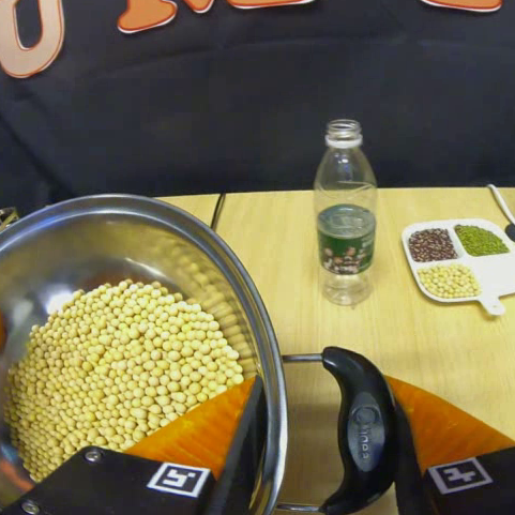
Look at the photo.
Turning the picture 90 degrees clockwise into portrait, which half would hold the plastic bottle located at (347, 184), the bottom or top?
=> Bottom.
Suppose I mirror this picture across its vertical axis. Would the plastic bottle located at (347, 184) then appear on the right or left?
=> Left.
